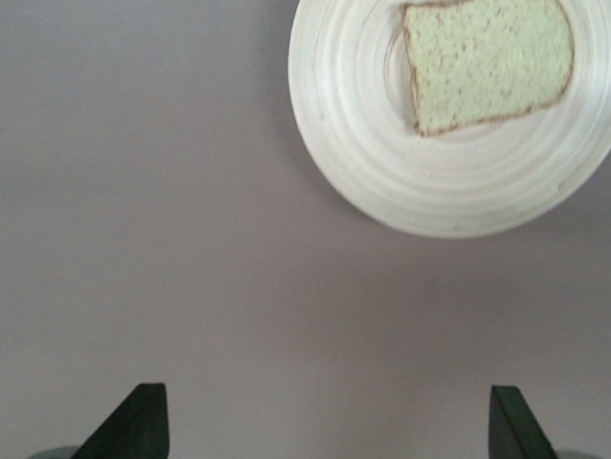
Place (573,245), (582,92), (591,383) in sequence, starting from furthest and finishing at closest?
1. (591,383)
2. (573,245)
3. (582,92)

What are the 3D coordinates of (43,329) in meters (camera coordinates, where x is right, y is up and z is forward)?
(-0.275, -0.105, 0.610)

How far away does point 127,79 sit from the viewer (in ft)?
1.705

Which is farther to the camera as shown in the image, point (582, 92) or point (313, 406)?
point (313, 406)

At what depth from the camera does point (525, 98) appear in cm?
46.7

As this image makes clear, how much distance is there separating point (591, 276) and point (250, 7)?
437 mm

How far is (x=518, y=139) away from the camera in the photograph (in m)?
0.489

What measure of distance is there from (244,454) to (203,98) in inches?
15.88

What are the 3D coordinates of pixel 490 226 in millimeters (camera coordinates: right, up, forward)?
(177, 3, 509)

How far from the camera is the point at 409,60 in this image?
47.2 cm

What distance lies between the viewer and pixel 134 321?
23.65 inches

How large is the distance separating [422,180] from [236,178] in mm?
181

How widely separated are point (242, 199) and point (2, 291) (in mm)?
270

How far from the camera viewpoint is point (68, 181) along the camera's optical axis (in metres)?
0.555

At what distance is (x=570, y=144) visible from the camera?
1.558ft

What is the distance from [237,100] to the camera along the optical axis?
52.1 cm

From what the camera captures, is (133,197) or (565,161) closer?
(565,161)

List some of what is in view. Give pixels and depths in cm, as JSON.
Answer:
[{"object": "bread", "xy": [491, 58], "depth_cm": 46.1}, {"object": "plate", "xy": [360, 134], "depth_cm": 50.1}]
